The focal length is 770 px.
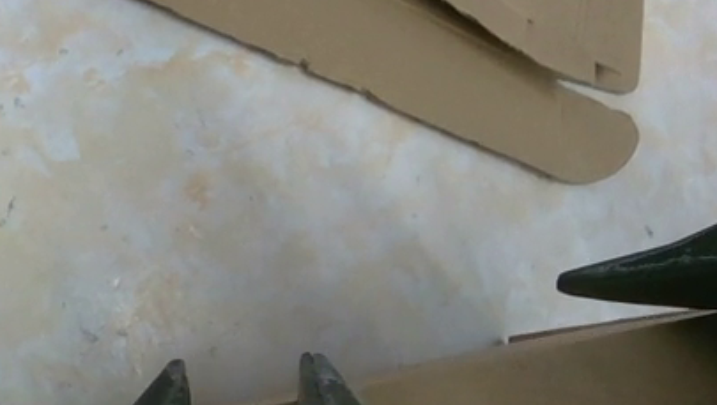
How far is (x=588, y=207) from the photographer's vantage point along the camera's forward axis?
1.380ft

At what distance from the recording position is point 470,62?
0.395 meters

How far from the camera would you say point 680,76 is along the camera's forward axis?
1.639ft

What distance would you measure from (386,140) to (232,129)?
0.077m

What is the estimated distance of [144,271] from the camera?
0.274m

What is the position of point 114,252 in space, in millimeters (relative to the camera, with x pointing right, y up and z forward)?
(-89, -18, 270)

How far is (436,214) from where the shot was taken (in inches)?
14.20

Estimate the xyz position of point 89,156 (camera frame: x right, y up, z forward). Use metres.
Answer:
(-0.100, 0.017, 0.275)

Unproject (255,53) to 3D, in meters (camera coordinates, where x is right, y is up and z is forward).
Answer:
(-0.045, 0.063, 0.330)

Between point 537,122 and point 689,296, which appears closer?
point 689,296

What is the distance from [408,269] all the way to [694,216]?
212 millimetres

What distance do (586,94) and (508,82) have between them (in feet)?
0.196

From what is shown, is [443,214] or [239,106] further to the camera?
[443,214]

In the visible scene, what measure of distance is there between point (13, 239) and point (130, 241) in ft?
0.138

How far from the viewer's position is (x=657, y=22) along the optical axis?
0.503 metres

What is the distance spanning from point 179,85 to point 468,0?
0.159 m

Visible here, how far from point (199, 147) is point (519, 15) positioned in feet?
0.647

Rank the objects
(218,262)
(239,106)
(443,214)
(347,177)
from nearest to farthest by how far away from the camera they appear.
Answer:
(218,262) < (239,106) < (347,177) < (443,214)

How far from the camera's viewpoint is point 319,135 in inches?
13.23

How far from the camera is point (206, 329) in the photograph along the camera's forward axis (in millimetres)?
281

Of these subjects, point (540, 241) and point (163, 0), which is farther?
point (540, 241)

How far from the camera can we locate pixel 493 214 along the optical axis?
15.00 inches

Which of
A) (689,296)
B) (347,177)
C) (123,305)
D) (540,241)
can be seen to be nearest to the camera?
(689,296)
